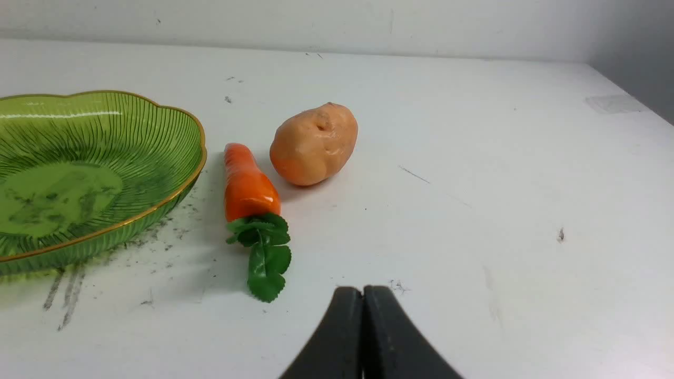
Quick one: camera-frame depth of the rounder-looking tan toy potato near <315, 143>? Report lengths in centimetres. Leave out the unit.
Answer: 38.4
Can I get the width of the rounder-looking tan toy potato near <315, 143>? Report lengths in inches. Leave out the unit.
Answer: 3.2
